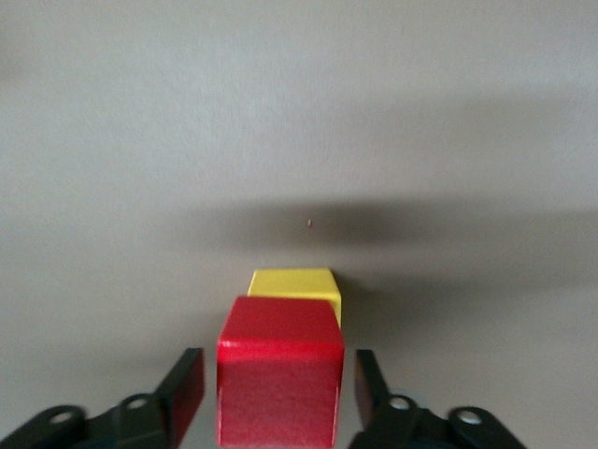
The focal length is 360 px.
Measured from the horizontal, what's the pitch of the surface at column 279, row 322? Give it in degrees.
90
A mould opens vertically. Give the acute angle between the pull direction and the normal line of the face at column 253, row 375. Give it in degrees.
1
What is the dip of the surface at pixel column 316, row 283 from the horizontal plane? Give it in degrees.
87
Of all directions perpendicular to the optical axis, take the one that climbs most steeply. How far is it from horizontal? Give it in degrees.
11
